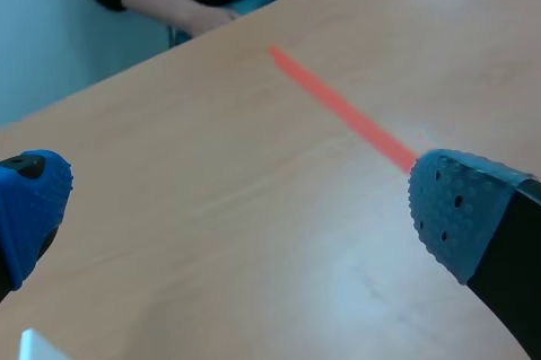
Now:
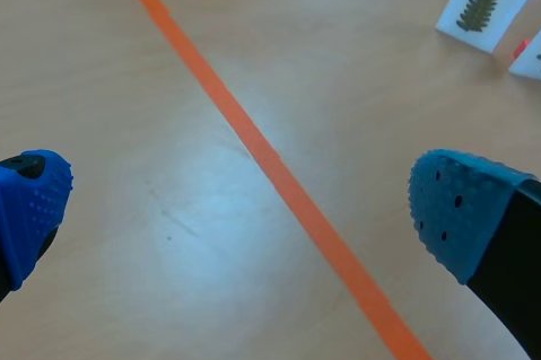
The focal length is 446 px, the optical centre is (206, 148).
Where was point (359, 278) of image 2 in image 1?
out of view
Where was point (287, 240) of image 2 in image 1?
out of view
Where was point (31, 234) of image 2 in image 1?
on the gripper
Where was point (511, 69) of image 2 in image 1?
out of view
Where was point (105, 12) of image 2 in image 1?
[266, 104]
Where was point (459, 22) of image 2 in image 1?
out of view
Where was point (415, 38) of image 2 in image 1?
out of view
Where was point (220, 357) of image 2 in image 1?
out of view
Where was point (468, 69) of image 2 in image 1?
out of view
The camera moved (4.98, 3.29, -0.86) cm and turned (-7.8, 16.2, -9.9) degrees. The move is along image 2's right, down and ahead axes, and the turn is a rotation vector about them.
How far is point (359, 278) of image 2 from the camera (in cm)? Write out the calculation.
Match in image 1: out of view, so can't triangulate
Depth by eye ≈ 30.4 cm
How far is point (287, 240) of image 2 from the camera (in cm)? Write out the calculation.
Match in image 1: out of view, so can't triangulate
Depth by eye ≈ 31.6 cm
